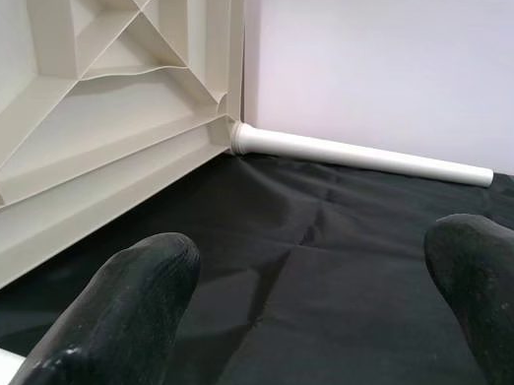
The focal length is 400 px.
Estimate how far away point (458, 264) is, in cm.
8.4
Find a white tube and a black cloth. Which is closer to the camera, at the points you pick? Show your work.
White tube: pixel (246, 138), depth ≈ 60.9 cm
Black cloth: pixel (321, 342), depth ≈ 27.3 cm
Compare the depths: 27.3 < 60.9
Closer: black cloth
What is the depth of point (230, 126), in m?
0.587
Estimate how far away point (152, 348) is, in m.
0.075
